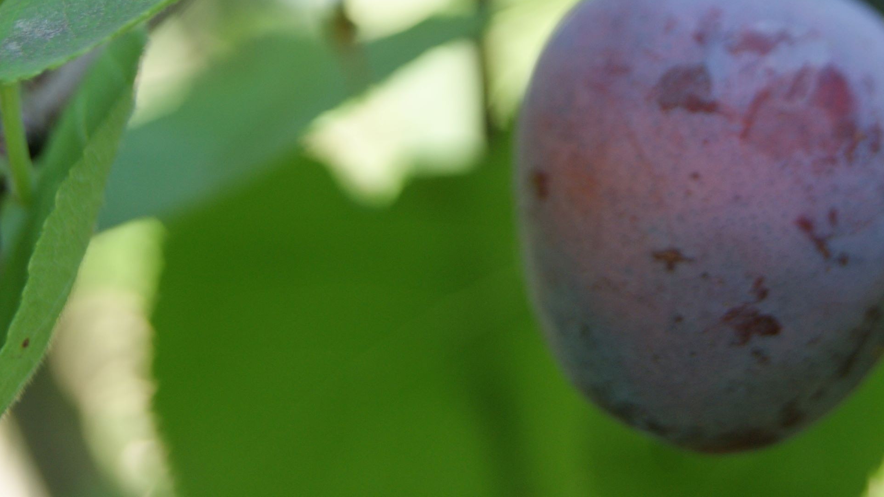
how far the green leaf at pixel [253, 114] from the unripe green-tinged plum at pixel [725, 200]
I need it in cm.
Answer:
~7.2 cm
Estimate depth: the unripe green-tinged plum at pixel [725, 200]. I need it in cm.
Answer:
~14.3 cm
